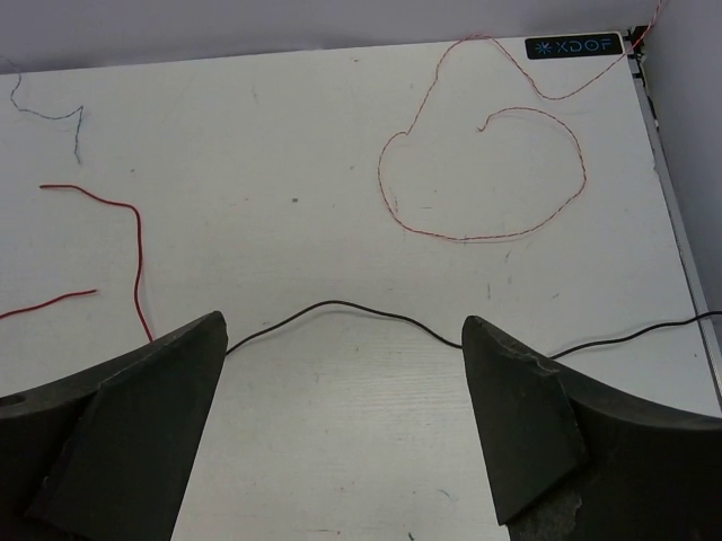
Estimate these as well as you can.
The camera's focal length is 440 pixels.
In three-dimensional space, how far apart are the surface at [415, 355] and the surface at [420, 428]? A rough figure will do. About 7 cm
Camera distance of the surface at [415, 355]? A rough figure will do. About 42 cm
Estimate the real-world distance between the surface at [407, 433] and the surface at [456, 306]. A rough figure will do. About 13 cm
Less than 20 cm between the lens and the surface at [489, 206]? No
